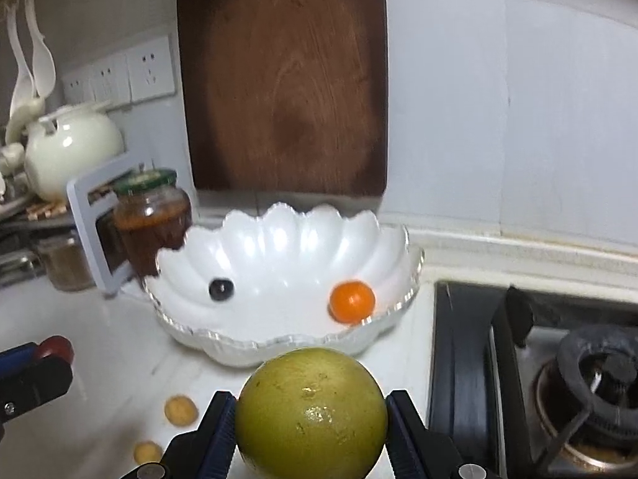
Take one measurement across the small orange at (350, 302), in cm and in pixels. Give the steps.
Actual span ≈ 4.5 cm
Edge pixels: (329, 302), (375, 302)
Span in the image = 375 − 329 = 46 px
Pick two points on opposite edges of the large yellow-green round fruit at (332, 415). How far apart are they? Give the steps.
Actual span ≈ 4.4 cm
Edge pixels: (241, 453), (382, 395)
Span in the image = √((382 − 241)² + (453 − 395)²) = 152 px
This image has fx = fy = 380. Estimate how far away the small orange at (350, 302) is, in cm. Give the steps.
Distance from the camera = focal length × actual span / span in the image = 380 × 4.5 / 46 = 37.2 cm
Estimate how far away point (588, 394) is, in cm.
21.7
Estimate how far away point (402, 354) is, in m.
0.351
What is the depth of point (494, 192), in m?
0.430
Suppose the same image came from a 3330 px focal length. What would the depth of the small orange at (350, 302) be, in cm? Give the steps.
Distance from the camera = focal length × actual span / span in the image = 3330 × 4.5 / 46 = 325.8 cm
